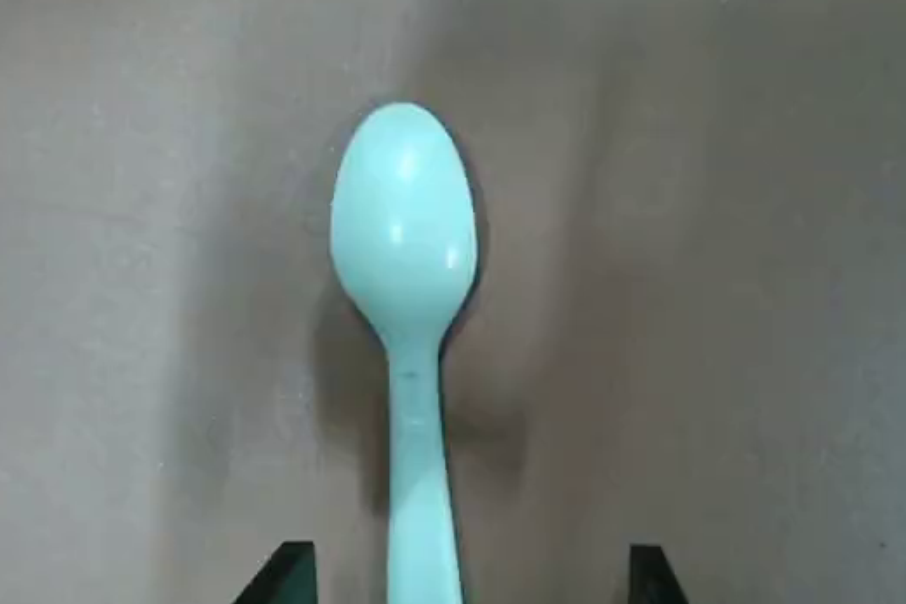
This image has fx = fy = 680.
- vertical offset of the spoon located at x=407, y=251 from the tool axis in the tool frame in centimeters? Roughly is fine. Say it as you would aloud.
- up seven centimetres
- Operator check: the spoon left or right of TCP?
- left
